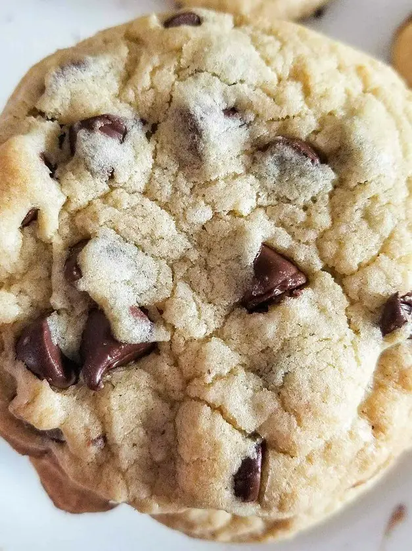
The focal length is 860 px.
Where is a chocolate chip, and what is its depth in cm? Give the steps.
Pixel: (105, 350)
Edges: (98, 389), (102, 312)
Size in pixels = sqrt((102 - 98)^2 + (389 - 312)^2) = 77 px
Real size ≈ 1.2 cm
Depth = focal length * real size / size in pixels = 860 * 1.2 / 77 = 13.4 cm
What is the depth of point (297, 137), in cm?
13.8
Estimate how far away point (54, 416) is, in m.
0.14
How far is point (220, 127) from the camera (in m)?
0.14
